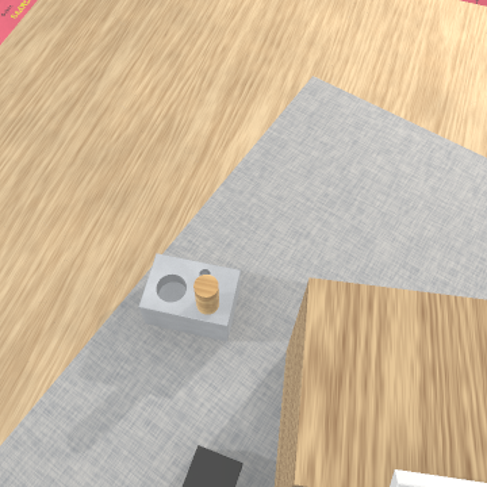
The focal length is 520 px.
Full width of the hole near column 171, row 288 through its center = 0.024m
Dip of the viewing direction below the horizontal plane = 61 deg
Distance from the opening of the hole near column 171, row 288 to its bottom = 0.014m
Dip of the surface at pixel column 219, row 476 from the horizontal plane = 0 deg
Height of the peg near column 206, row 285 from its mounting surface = 0.034m
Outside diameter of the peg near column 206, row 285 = 0.018m
